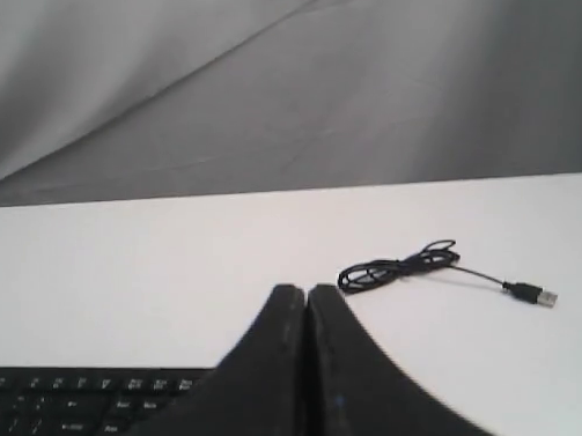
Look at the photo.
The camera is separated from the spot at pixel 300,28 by 106 centimeters.
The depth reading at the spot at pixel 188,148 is 124 centimeters.
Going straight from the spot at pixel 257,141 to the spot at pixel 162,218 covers 53 centimeters.
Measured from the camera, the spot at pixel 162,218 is 70 centimeters away.
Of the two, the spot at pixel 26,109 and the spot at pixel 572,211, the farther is the spot at pixel 26,109.
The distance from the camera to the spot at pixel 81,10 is 109 centimeters.
